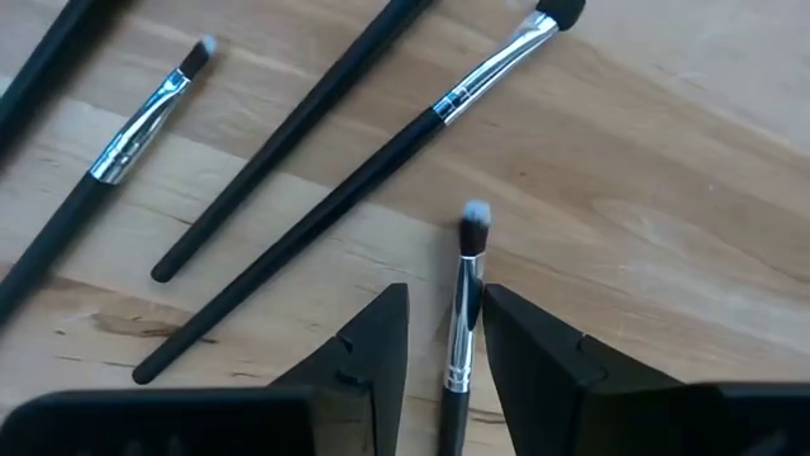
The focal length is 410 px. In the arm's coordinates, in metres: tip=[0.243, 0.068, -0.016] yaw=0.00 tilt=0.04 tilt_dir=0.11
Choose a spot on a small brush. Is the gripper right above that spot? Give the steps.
Small brush: at (462, 298)
Where the gripper would land: (452, 296)
Gap right in the picture: about 0.003 m
Gap up in the picture: about 0.001 m
Picture right, in the arm's axes = (cos(yaw), sin(yaw)) = (cos(0.00), sin(0.00)) = (1.000, 0.000)
Picture up, in the arm's axes = (-sin(yaw), cos(yaw)) = (0.000, 1.000)
Move = gap right * picture right + gap up * picture up = 0.003 * (1.000, 0.000) + 0.001 * (0.000, 1.000) = (0.003, 0.001) m
New position = tip + move = (0.243, 0.068) + (0.003, 0.001) = (0.246, 0.069) m
Length of the move = sqrt(0.003^2 + 0.001^2) = 0.003 m
Lined up (within 0.02 m)? 0.003 < 0.02, so yes
